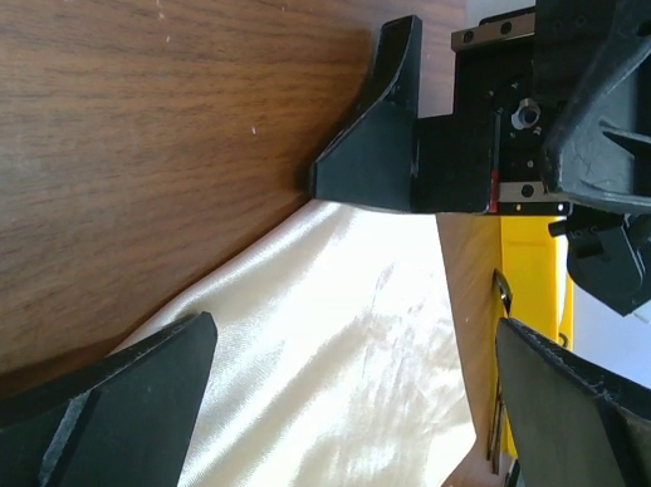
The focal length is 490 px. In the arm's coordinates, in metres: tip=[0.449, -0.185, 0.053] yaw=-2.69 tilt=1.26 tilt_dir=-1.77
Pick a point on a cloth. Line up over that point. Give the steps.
Cloth: at (333, 427)
Going straight down, the gripper lands at: (240, 317)
Error right in the picture ≈ 0.065 m
Error up in the picture ≈ -0.058 m
Picture right, in the arm's axes = (cos(yaw), sin(yaw)) = (cos(-2.69), sin(-2.69)) = (-0.900, -0.436)
Picture up, in the arm's axes = (-sin(yaw), cos(yaw)) = (0.436, -0.900)
Move = error right × picture right + error up × picture up = 0.065 × (-0.900, -0.436) + (-0.058) × (0.436, -0.900) = (-0.084, 0.024) m
Target = tip + move = (0.449, -0.185) + (-0.084, 0.024) = (0.365, -0.161) m
Distance to move = √((-0.084)² + 0.024²) = 0.087 m
Already lined up (within 0.02 m)? 0.087 ≥ 0.02, so no
